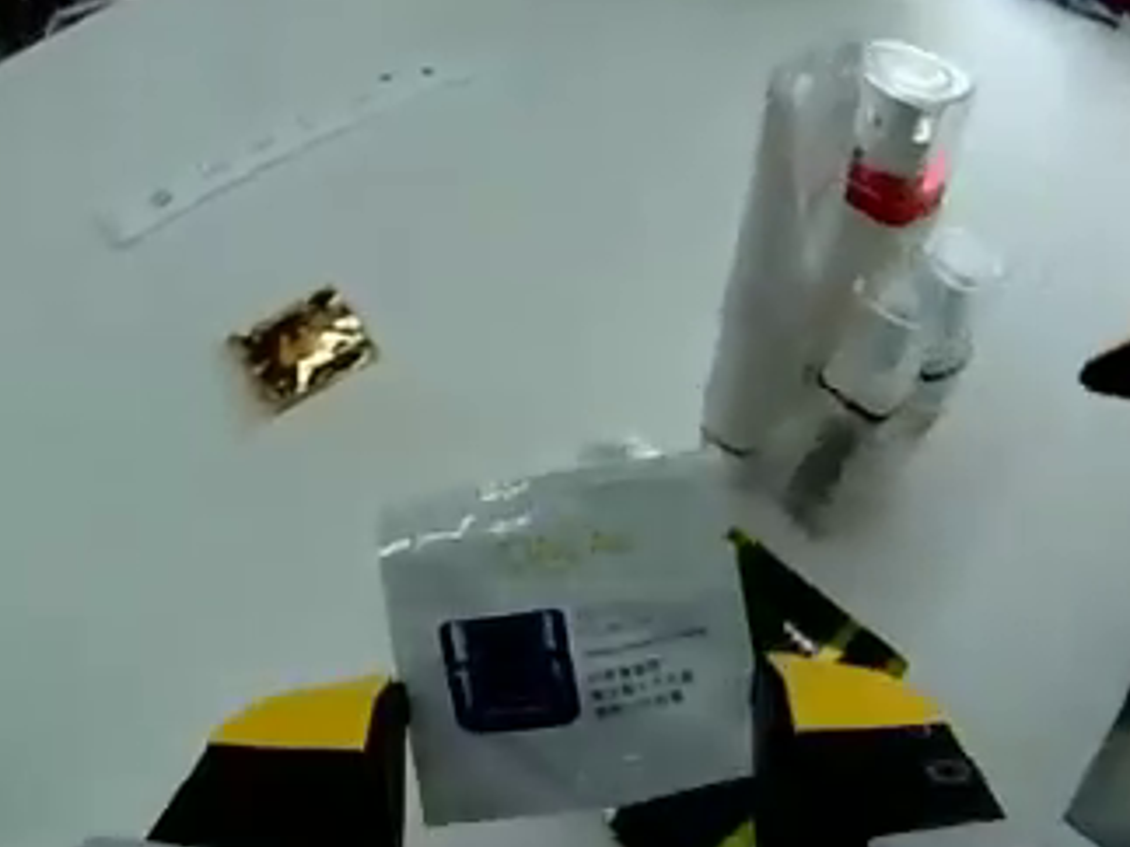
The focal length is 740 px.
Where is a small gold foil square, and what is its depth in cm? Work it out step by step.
Location: (316, 341)
Edge pixels: (252, 377), (359, 317)
Span in the image = √((359 − 252)² + (377 − 317)²) = 123 px
Physical span ≈ 6.2 cm
Depth = focal length × physical span ÷ span in the image = 740 × 6.2 ÷ 123 = 37.3 cm
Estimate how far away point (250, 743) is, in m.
0.08
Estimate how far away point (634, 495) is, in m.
0.13
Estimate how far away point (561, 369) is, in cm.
34.1
